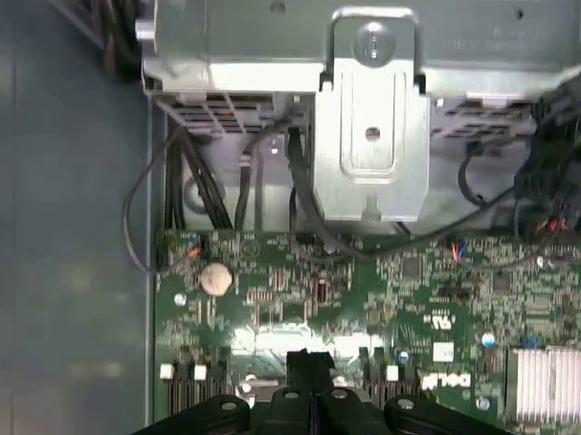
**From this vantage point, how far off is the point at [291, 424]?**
9.3 cm

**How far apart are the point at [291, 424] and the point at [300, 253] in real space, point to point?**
15.3 cm

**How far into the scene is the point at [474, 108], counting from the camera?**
18.0 cm

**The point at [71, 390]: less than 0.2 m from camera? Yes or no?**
Yes

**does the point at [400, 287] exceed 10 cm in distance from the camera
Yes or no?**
Yes

